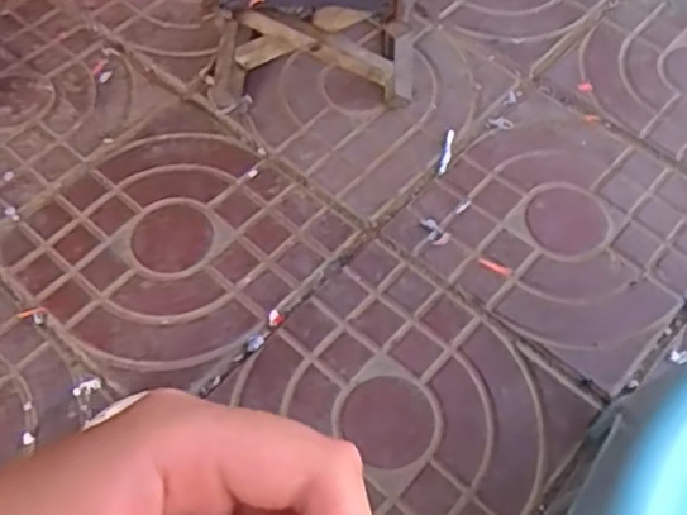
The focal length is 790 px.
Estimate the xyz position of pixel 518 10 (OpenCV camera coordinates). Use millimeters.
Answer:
(236, -334, 1049)

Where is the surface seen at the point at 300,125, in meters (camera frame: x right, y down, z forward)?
(-0.053, -0.163, 0.973)

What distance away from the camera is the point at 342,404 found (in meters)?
0.803

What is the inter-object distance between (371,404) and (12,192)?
0.487 meters

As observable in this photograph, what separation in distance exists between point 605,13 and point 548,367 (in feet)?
1.664

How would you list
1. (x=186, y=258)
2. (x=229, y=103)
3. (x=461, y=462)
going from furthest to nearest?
(x=229, y=103) → (x=186, y=258) → (x=461, y=462)

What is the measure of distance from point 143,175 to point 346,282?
281 millimetres

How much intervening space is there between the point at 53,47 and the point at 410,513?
73.0 centimetres

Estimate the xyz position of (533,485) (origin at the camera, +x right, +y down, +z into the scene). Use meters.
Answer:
(0.179, 0.214, 0.752)

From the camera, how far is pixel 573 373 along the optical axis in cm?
81.0

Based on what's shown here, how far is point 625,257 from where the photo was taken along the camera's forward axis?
868 mm

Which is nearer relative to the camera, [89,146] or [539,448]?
[539,448]

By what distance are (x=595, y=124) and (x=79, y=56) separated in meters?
0.661

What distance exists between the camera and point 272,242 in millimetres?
906

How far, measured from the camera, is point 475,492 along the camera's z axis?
2.465 ft

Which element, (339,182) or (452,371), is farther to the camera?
(339,182)

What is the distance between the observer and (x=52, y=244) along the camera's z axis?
0.889m

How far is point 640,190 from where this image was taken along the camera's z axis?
35.81 inches

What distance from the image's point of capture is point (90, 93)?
3.301ft

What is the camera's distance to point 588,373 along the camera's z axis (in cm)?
80.8

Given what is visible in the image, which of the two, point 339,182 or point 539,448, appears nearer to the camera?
point 539,448

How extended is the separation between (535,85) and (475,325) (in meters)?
0.343

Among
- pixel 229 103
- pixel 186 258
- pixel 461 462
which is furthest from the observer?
pixel 229 103
